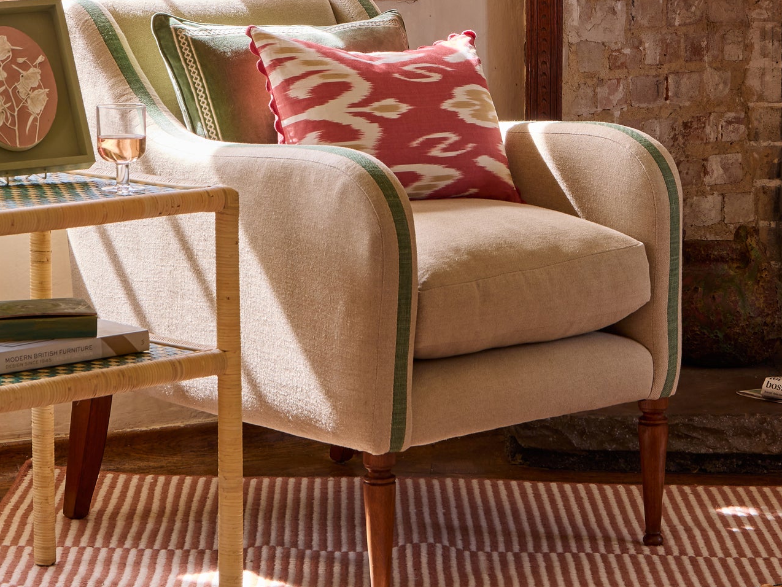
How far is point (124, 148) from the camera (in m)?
2.29
